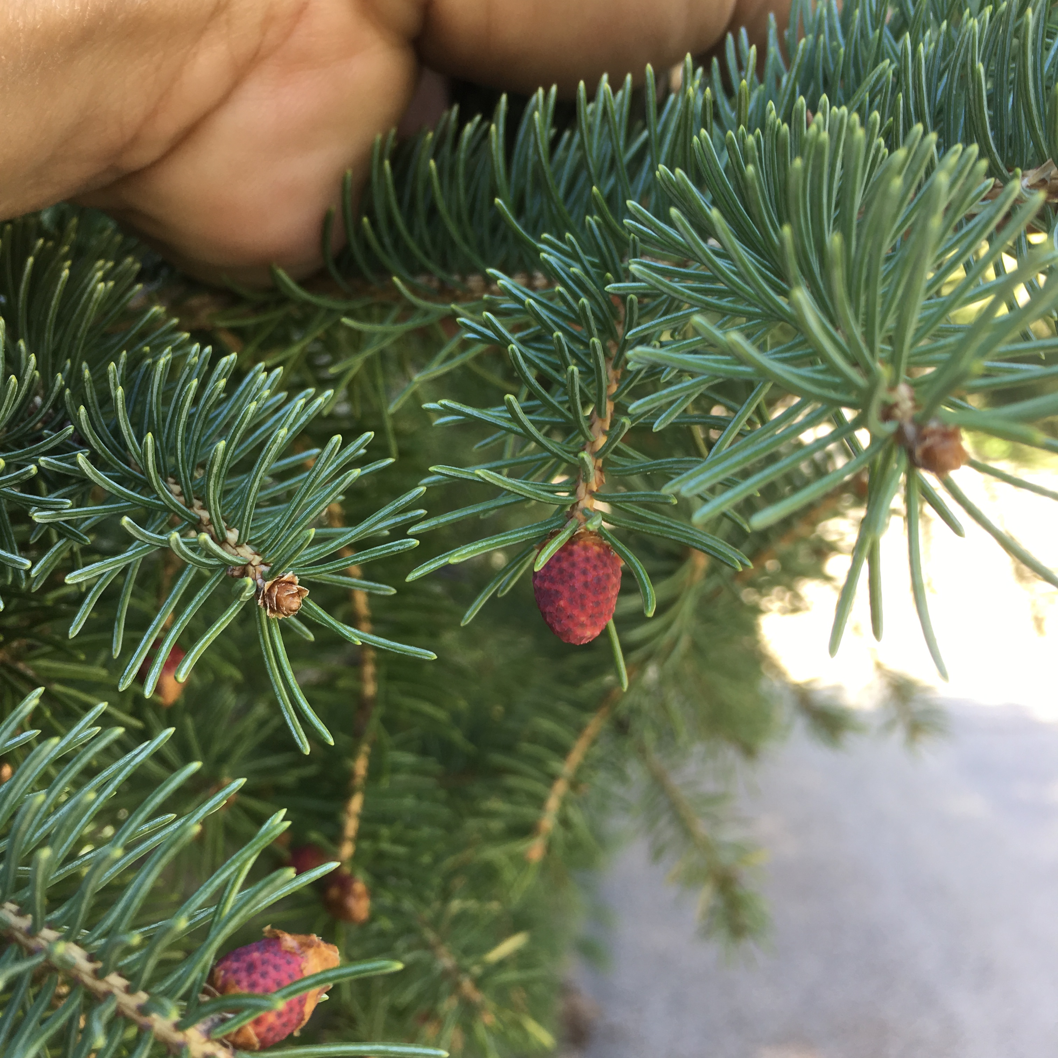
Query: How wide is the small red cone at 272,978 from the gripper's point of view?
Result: Approx. 1.1 centimeters
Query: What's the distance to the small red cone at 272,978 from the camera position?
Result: Approx. 11.6 centimeters
